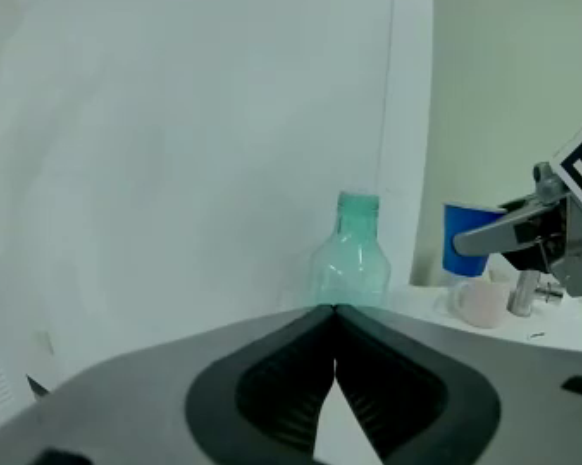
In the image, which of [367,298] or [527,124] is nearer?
[367,298]

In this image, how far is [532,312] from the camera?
436 millimetres

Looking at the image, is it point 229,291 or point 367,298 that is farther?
point 229,291

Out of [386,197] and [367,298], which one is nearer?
[367,298]

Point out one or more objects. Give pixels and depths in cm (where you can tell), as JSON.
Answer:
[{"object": "small pale mug", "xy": [482, 303], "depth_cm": 41.0}, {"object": "cup", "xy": [458, 221], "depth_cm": 23.5}, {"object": "green see-through bottle-shaped container", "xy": [346, 252]}]

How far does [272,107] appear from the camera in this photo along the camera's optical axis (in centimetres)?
48.4

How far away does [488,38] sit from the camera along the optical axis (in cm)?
46.7

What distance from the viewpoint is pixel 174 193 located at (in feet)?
1.817

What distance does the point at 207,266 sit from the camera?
57.3 cm

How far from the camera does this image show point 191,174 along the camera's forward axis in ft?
1.768

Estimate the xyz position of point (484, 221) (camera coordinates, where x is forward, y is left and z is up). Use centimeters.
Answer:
(21.6, -19.0, 0.4)

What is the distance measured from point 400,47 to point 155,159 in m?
0.586

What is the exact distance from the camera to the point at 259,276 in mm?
558

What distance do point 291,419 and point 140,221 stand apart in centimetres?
60.9

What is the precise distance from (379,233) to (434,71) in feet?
1.478

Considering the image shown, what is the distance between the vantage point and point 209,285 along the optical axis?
58.2 cm

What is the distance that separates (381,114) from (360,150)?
85 mm

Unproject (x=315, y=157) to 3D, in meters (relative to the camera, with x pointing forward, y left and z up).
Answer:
(0.491, -0.047, 0.145)
